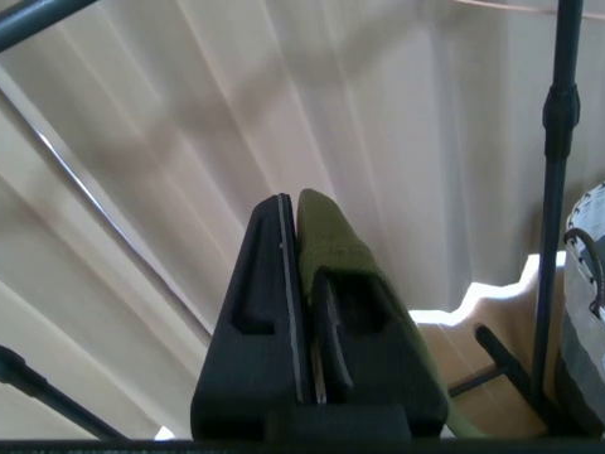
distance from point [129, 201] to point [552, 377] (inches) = 39.4
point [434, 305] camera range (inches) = 40.0
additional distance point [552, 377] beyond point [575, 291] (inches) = 9.7
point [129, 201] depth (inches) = 23.8
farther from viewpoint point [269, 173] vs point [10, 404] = point [10, 404]
